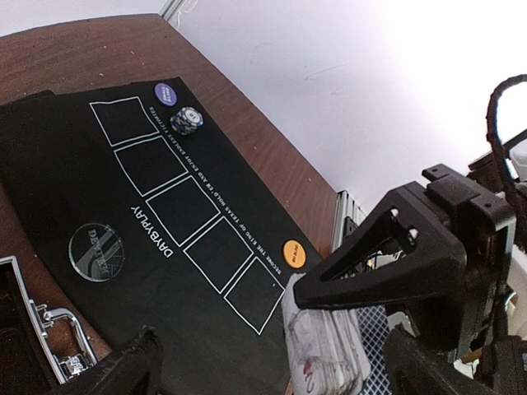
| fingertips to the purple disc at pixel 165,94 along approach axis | 40.0 centimeters |
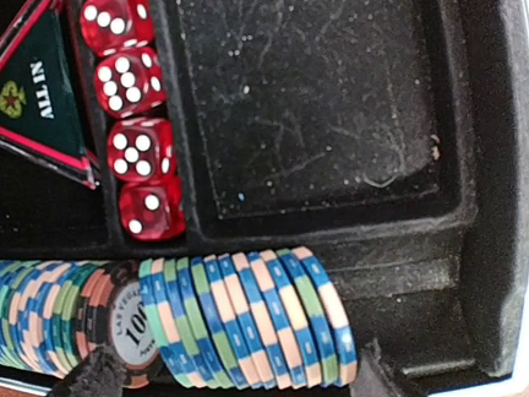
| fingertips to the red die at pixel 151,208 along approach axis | 3.1 centimeters |
